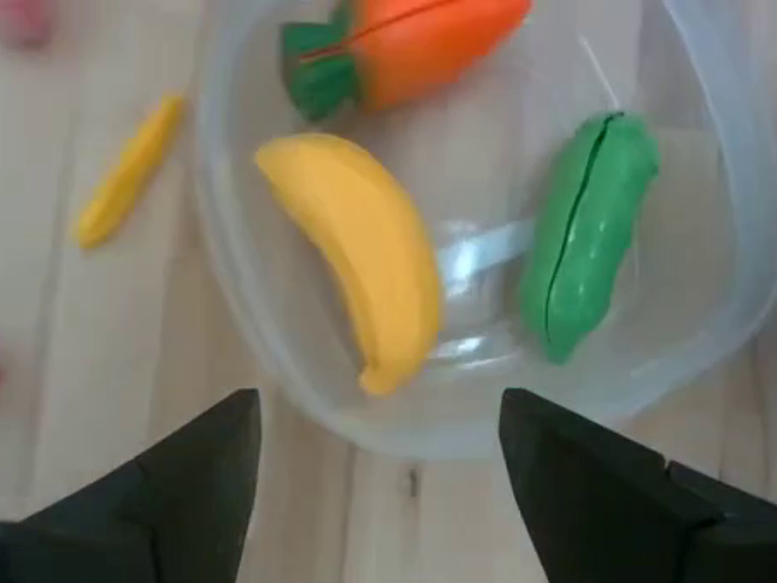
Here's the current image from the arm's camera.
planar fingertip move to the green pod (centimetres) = right by 7.3 and up by 1.7
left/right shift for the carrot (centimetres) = right by 1.6
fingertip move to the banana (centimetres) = left by 0.1, up by 0.3 and forward by 7.7
